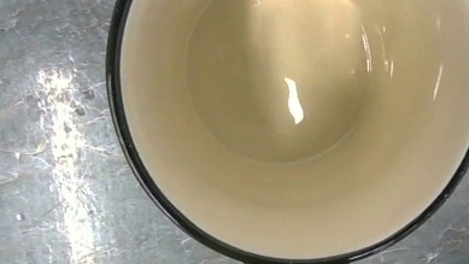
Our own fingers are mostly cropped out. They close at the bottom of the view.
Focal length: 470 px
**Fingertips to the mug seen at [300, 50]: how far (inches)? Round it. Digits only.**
3

